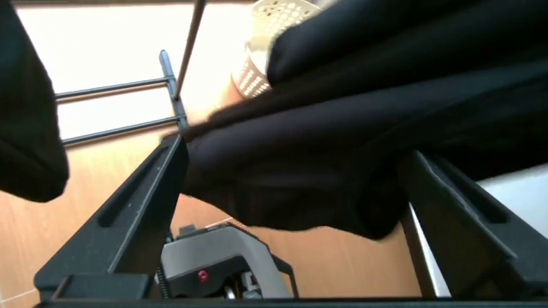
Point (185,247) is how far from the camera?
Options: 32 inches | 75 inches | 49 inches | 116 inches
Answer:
32 inches
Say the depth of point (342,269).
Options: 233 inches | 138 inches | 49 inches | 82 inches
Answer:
49 inches
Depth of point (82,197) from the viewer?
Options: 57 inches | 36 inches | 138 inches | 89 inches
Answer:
36 inches
